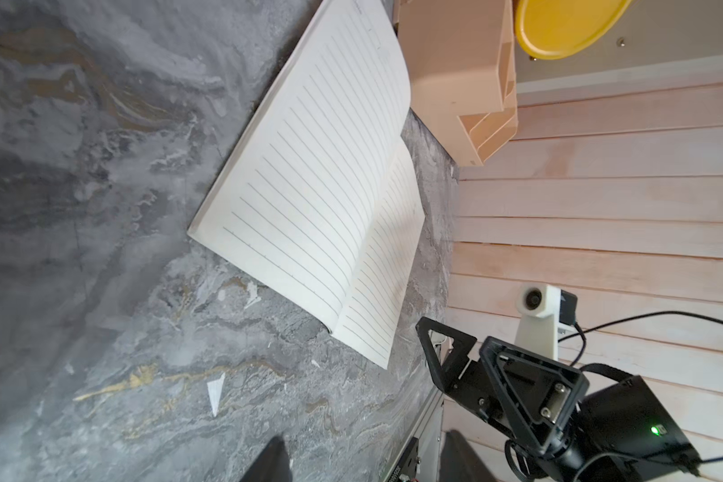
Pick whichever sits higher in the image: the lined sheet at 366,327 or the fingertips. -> The lined sheet at 366,327 is higher in the image.
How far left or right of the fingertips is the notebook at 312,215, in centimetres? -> 3.3 cm to the left, approximately.
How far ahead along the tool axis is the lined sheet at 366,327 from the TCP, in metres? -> Something like 0.176 m.
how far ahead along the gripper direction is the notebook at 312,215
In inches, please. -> Looks like 4.7 in.
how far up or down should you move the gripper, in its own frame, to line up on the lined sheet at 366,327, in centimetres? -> The gripper should go 8.6 cm down.
